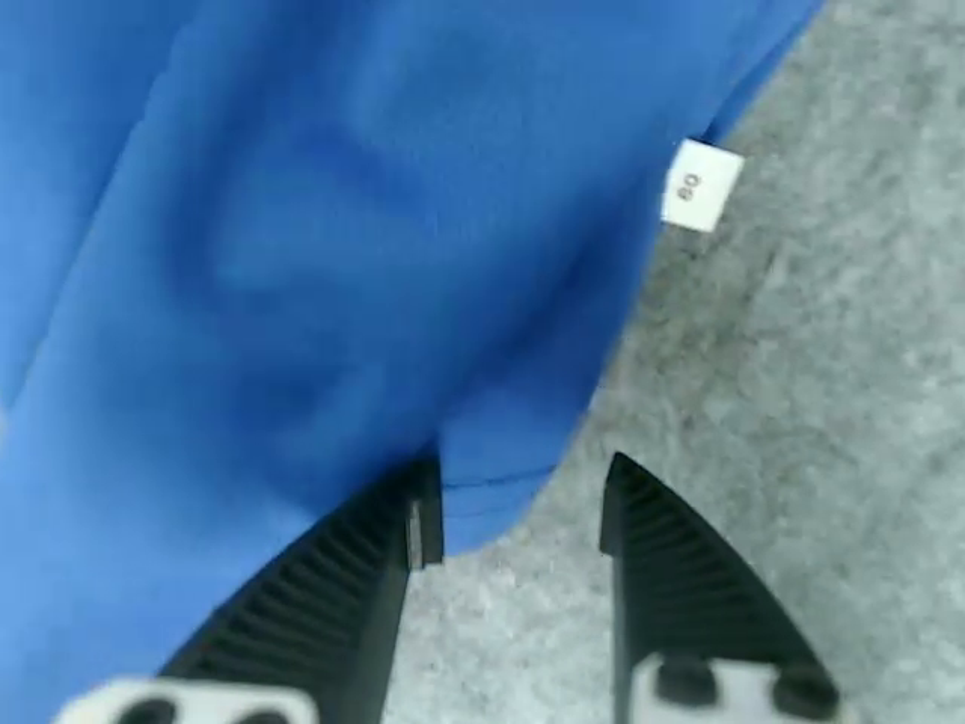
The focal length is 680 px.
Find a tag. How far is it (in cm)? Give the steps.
Location: (701, 187)
Edge pixels: (684, 226), (713, 147)
Size in pixels = √((713 - 684)² + (226 - 147)²) = 84 px
True size ≈ 1.6 cm
Depth = focal length × true size / size in pixels = 680 × 1.6 / 84 = 13.0 cm
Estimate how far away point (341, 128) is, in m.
0.12
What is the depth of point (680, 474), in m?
0.16
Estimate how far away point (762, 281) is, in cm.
14.5
